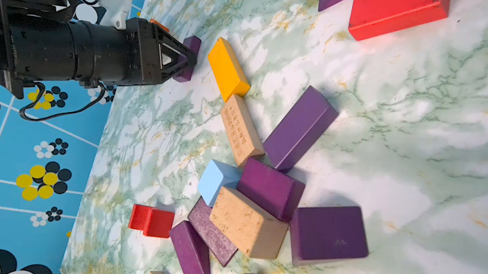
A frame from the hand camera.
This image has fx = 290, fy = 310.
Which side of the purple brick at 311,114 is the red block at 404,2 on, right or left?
Right.
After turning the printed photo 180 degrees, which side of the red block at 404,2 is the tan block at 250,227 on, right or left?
Right.
